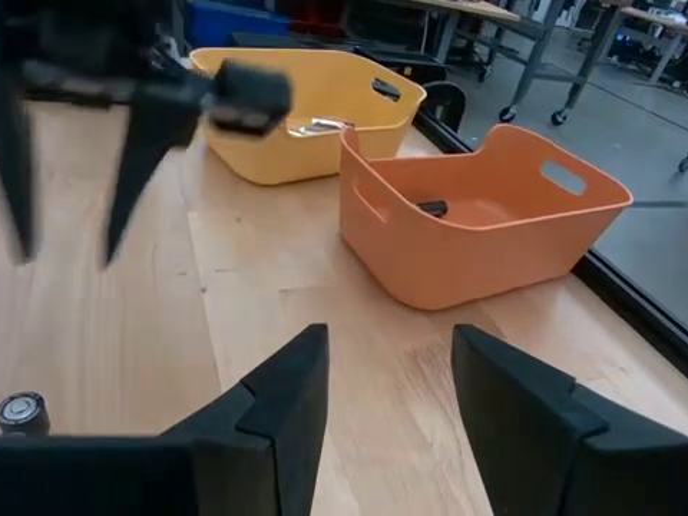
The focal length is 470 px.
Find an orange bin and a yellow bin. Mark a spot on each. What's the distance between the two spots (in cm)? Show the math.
Orange bin: pixel (513, 234), depth ≈ 28.7 cm
Yellow bin: pixel (336, 76), depth ≈ 52.9 cm
Offset across the image ≈ 22.5 cm
Depth offset = 52.9 − 28.7 = 24.2 cm
Straight-line distance = √(offset across the image² + depth offset²) = √(22.5² + 24.2²) = 33.0 cm
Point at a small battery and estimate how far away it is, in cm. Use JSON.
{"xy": [23, 420], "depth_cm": 15.8}
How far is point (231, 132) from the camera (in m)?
0.249
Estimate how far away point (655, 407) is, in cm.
28.7
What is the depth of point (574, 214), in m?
0.298
